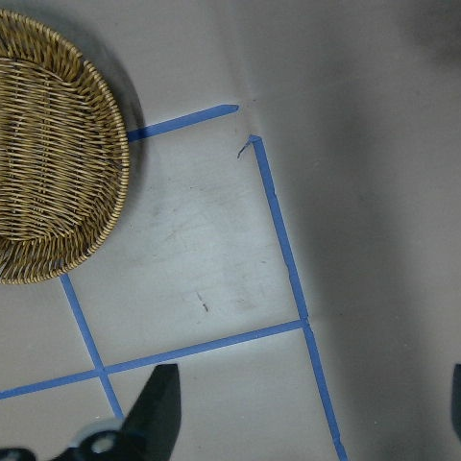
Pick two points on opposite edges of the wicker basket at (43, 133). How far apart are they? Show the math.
True span ≈ 23.4 cm
Opposite edges: (44, 26), (44, 279)
Span in pixels = 279 - 26 = 253 px
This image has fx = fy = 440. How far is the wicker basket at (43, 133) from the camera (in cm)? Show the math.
Depth = focal length * true span / span in pixels = 440 * 23.4 / 253 = 40.7 cm
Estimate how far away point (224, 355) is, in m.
0.50
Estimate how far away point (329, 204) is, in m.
0.46
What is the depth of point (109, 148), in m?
0.44
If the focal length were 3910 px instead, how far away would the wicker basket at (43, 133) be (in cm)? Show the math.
Depth = focal length * true span / span in pixels = 3910 * 23.4 / 253 = 361.6 cm
